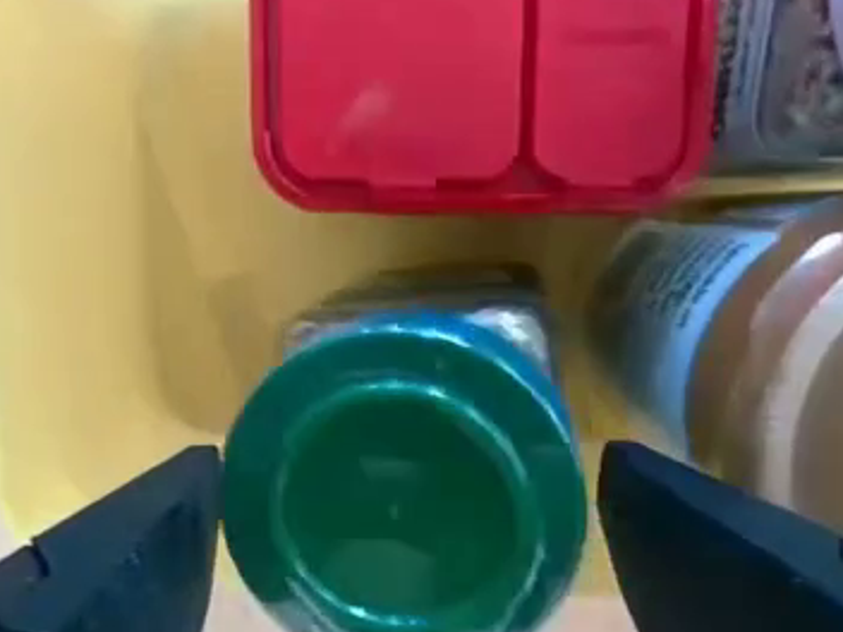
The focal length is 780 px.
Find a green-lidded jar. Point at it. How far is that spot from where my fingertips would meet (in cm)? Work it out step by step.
Where the fingertips would meet: at (429, 481), depth ≈ 10.9 cm
Green-lidded jar: at (403, 501), depth ≈ 9.6 cm
Ahead = object depth − fingertip depth = 9.6 − 10.9 = -1.3 cm
Right of the fingertips ≈ -0.4 cm
Down from the fingertips ≈ 0.0 cm
Distance = √(ahead² + right² + down²) = √((-1.3)² + (-0.4)² + 0.0²) = 1.4 cm
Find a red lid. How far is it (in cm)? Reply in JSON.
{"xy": [484, 58], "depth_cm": 11.1}
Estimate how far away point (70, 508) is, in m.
0.165
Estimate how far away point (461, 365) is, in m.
0.093
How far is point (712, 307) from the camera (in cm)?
10.4
